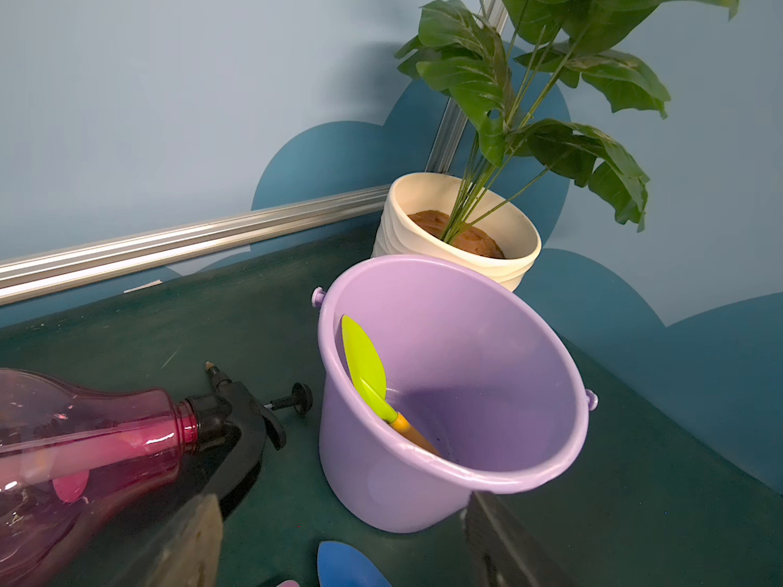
**With 4 centimeters more along my pointing direction, would I still be short of the pink translucent spray bottle at x=9, y=459?**
Yes.

**Which way to the pink translucent spray bottle at x=9, y=459 from the tool tip, left or right? Answer in a sentence.**
I'd say left.

